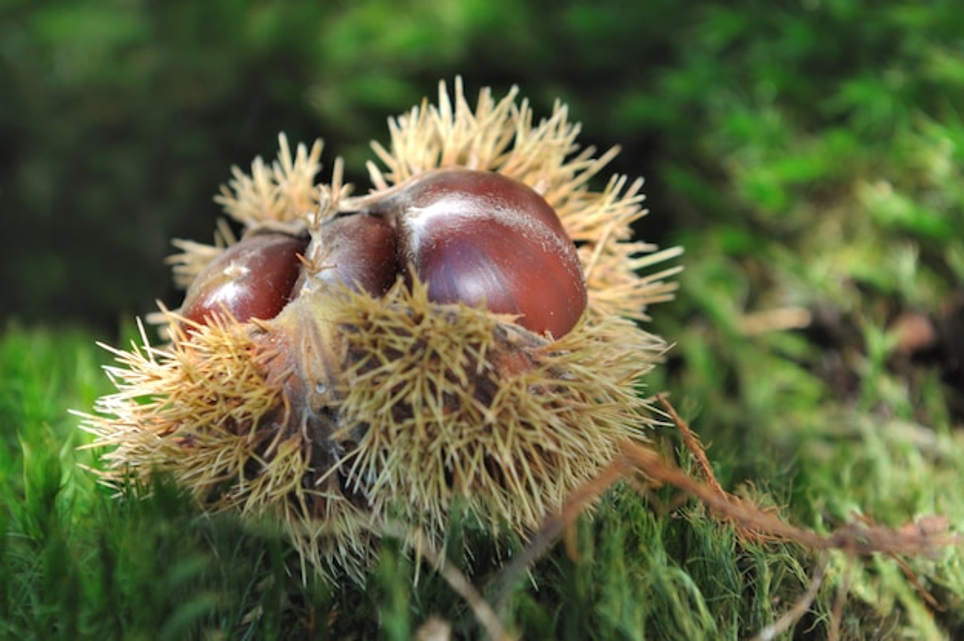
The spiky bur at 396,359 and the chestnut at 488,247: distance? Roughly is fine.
2 cm.
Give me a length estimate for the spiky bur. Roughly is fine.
8 cm.
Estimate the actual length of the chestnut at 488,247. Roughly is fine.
3 cm.
